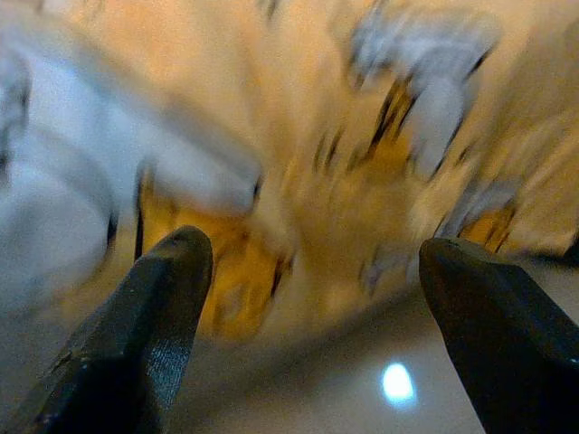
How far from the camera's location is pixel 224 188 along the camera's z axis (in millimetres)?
286

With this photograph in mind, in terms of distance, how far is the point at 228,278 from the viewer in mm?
320

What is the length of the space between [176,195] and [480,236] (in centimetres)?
49.6

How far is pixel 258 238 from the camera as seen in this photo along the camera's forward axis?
12.39 inches

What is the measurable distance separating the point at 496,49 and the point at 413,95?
0.399 feet

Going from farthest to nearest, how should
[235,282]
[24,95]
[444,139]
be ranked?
[444,139], [235,282], [24,95]

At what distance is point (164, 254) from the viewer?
83 millimetres

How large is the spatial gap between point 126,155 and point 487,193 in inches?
19.19

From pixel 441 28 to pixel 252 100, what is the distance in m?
0.212

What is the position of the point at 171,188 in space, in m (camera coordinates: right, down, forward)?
(-0.086, -0.018, 0.270)

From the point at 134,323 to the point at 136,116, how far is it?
219 millimetres

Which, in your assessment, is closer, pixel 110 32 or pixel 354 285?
pixel 110 32

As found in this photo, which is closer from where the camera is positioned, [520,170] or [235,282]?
[235,282]

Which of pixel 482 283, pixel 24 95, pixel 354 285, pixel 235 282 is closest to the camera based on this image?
pixel 482 283

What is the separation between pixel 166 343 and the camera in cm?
7.0

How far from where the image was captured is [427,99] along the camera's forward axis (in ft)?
1.185

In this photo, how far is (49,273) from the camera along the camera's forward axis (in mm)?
251

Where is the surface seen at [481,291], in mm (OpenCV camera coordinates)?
(39, 16, 74)

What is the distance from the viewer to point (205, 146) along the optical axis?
10.55 inches

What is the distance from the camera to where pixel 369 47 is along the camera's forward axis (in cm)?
31.4

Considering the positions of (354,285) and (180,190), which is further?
(354,285)

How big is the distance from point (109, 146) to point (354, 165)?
7.72 inches

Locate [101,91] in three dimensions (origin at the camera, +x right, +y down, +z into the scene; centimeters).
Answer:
(-12.2, -8.0, 24.1)
